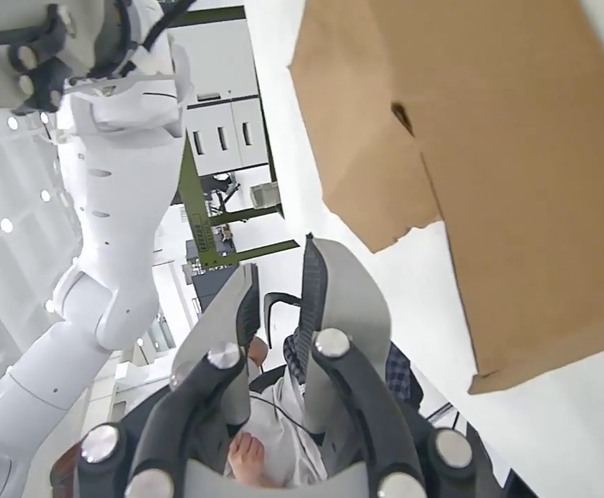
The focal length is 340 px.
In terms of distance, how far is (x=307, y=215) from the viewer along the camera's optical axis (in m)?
0.477

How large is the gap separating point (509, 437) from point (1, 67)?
12.55 inches

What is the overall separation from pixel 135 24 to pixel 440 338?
0.291 meters

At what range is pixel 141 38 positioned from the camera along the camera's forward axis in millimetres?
196

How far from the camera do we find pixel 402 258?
0.884 ft

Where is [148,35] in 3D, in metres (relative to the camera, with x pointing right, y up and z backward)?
(-0.088, 0.123, -0.186)

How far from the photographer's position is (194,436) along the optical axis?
0.223 feet

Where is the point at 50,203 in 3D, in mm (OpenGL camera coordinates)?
(-4073, 760, -5180)

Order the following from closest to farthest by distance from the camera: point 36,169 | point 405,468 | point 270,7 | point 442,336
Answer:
point 405,468, point 442,336, point 270,7, point 36,169

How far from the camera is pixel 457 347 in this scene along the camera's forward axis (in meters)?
0.232

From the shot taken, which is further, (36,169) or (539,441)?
(36,169)

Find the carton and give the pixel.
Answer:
(483, 119)

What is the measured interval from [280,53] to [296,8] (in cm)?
7.8

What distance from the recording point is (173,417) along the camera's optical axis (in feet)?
0.225

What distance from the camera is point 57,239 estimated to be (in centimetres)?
516.8

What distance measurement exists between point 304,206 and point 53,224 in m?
6.168

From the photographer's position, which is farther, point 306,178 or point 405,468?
point 306,178

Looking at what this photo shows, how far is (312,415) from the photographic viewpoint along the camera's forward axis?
8.5 cm
